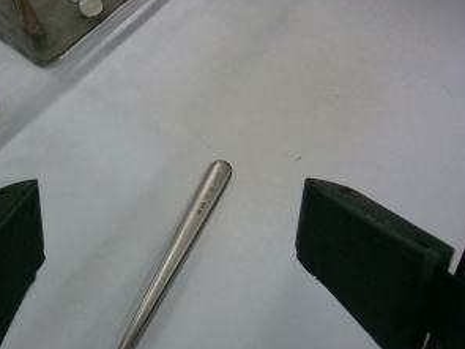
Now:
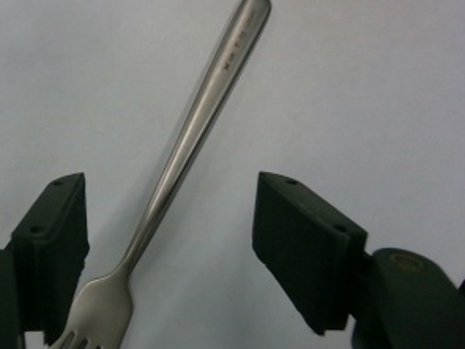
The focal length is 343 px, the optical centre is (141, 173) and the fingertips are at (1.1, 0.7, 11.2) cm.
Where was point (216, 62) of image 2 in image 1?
[191, 208]
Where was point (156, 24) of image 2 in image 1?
[148, 177]
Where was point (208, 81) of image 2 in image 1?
[185, 222]
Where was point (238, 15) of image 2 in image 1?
[208, 175]
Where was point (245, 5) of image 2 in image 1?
[213, 169]
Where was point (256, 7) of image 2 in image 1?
[221, 170]
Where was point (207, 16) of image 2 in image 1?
[185, 174]
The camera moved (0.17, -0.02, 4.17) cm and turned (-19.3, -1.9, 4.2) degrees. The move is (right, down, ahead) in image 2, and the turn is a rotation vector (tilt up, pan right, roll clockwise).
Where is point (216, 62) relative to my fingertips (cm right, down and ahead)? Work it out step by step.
Same point in image 1: (191, 208)
Lens distortion: small
Without the rotation = (191, 208) rotated by (19.3, 1.9, -4.2) degrees = (202, 86)
Parallax in y = 86 - 62 = 24 px
Pixels from centre = 86 - 173 = -87 px
Depth = (focal length * move down - pixels from centre * move ahead) / parallax = (343 * (-0.02) - (-87) * 4.17) / 24 = (-6.86 - (-362.79)) / 24 = 355.93 / 24 = 14.8 cm
Right of the camera = (x - centre x) * depth / focal length = (216 - 141) * 14.8 / 343 = 3.2 cm
Down from the camera = (y - centre y) * depth / focal length = (62 - 173) * 14.8 / 343 = -4.8 cm
Offset = (right, down, depth) - fingertips = (3.2, -4.8, 14.8) - (1.1, 0.7, 11.2) = (2.1, -5.5, 3.6) cm
Between the fingers? no
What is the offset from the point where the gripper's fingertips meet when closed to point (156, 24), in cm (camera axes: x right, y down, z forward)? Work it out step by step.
Same point in image 1: (148, 177)
Lens distortion: small
Without the rotation = (148, 177) rotated by (19.3, 1.9, -4.2) degrees = (156, 56)
Parallax in y = 56 - 24 = 32 px
Pixels from centre = 56 - 173 = -117 px
Depth = (focal length * move down - pixels from centre * move ahead) / parallax = (343 * (-0.02) - (-117) * 4.17) / 32 = (-6.86 - (-487.89)) / 32 = 481.03 / 32 = 15.0 cm
Right of the camera = (x - centre x) * depth / focal length = (156 - 141) * 15.0 / 343 = 0.7 cm
Down from the camera = (y - centre y) * depth / focal length = (24 - 173) * 15.0 / 343 = -6.5 cm
Offset = (right, down, depth) - fingertips = (0.7, -6.5, 15.0) - (1.1, 0.7, 11.2) = (-0.4, -7.2, 3.8) cm
Between the fingers? no
